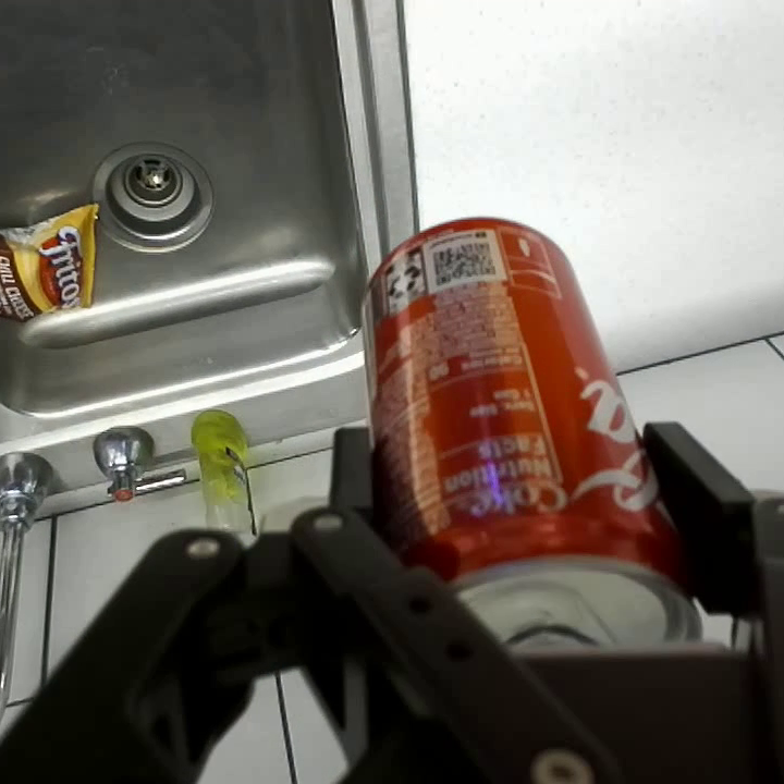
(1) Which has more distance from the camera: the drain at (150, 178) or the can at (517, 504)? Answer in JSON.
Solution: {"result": "drain"}
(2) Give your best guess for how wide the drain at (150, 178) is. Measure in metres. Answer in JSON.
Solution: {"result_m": 0.107}
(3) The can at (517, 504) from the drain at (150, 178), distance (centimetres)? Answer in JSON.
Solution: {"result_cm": 67.3}
